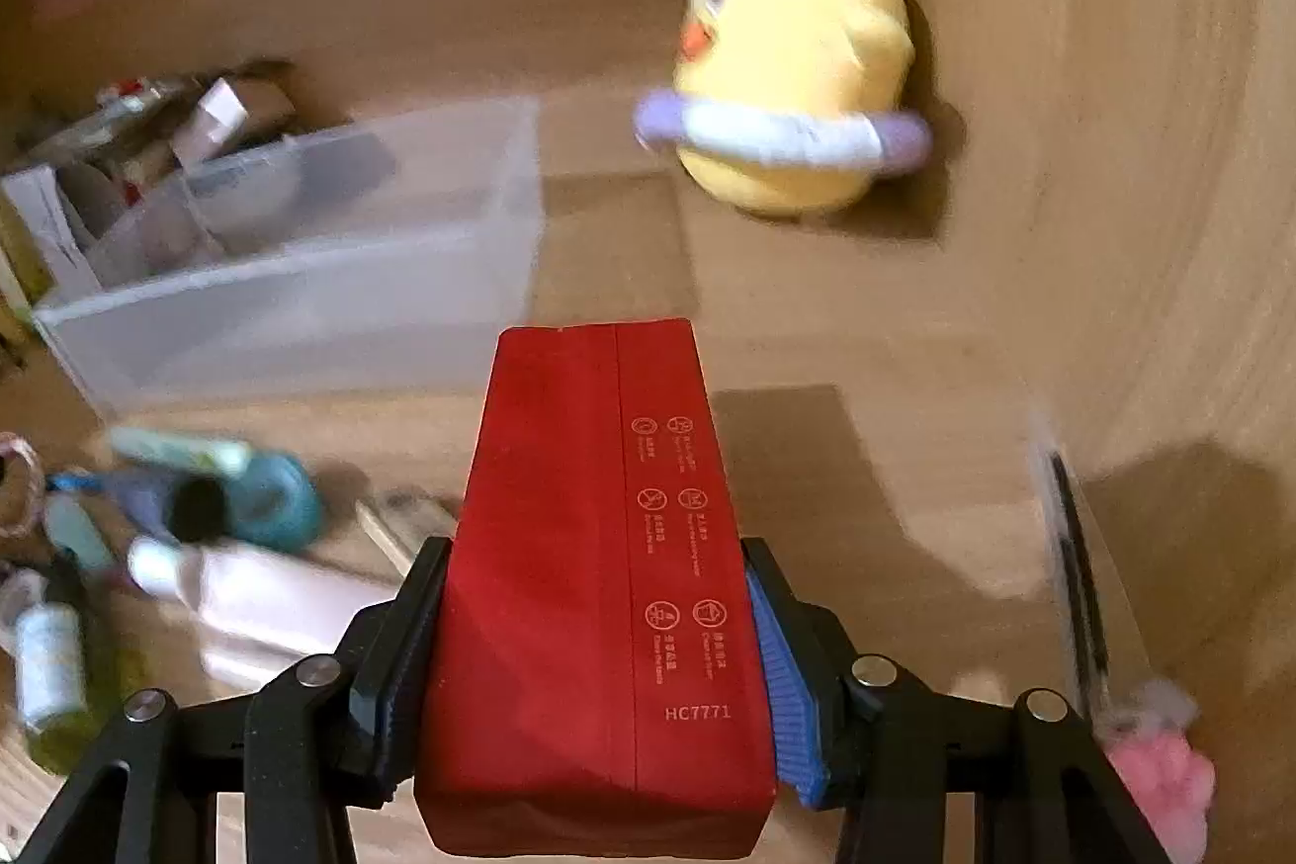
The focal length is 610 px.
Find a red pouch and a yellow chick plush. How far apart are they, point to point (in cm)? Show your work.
Red pouch: pixel (592, 568), depth ≈ 10.0 cm
Yellow chick plush: pixel (800, 73), depth ≈ 23.7 cm
Difference across the image ≈ 20.2 cm
Depth difference = 23.7 − 10.0 = 13.7 cm
Total distance = √(difference across the image² + depth difference²) = √(20.2² + 13.7²) = 24.4 cm
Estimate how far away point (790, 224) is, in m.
0.322
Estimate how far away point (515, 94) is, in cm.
40.3
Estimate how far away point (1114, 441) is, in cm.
15.6
